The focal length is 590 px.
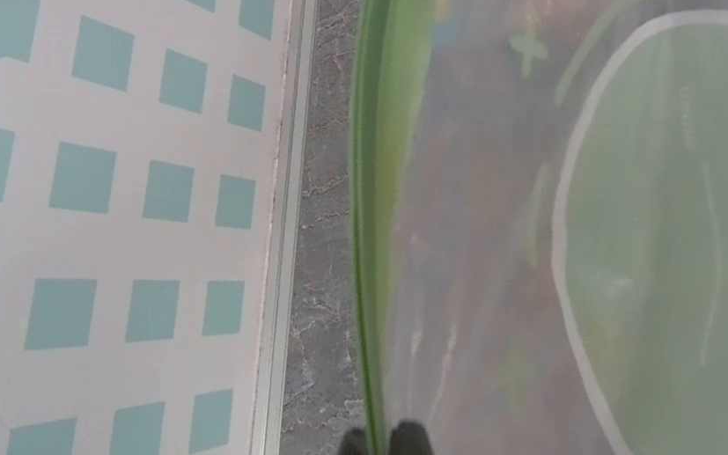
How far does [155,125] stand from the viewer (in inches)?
12.71

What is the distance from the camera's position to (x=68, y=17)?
0.917ft

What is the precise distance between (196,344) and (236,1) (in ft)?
0.645

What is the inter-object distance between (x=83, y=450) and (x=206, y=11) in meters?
0.226

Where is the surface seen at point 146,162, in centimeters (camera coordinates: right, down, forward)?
(-11.6, -3.5, 31.9)

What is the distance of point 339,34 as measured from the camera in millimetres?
311

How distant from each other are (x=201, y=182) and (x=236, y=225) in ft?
0.121

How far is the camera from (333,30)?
0.314 meters

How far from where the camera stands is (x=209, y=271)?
14.09 inches

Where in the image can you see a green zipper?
[371, 129]

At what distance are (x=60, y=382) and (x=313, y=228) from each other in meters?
0.133

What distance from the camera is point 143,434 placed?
32.9cm

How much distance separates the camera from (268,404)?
34.9 cm

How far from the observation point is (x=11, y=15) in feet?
0.852

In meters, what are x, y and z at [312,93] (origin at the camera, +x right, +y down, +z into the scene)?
(-0.028, -0.071, 0.321)
